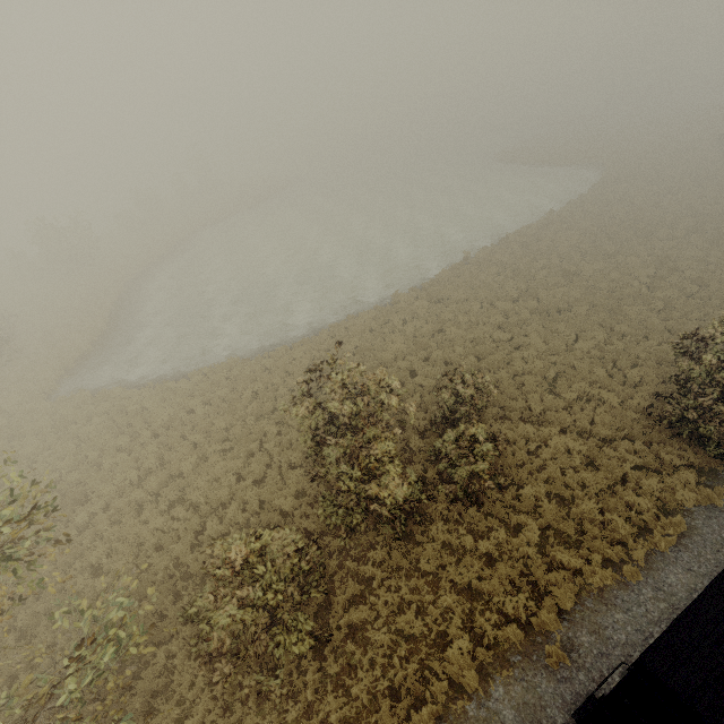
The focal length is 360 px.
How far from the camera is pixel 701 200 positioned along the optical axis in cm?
2694

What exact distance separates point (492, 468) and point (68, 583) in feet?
45.4

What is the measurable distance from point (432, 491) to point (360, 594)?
3.66 metres

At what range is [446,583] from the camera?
991 cm

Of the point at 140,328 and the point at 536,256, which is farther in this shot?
the point at 140,328

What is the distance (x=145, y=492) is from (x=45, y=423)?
873 centimetres

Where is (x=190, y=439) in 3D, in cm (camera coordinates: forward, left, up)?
(1561, 739, -334)

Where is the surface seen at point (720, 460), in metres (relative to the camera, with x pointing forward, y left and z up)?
(11.17, -11.05, -3.05)

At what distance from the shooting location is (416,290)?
23.0 m

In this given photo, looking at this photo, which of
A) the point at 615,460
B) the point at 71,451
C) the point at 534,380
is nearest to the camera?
the point at 615,460

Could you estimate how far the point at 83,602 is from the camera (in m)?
8.29

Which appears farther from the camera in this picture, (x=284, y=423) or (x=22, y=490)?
(x=284, y=423)

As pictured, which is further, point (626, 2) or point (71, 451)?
point (626, 2)

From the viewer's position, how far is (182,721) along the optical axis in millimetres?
8531

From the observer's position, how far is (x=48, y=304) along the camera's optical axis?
102ft

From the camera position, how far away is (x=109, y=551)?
12164 mm

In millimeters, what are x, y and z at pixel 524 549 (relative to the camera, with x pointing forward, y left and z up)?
(10055, -4509, -5200)

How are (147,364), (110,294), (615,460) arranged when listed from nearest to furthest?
(615,460) < (147,364) < (110,294)

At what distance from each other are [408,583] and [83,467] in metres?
14.1
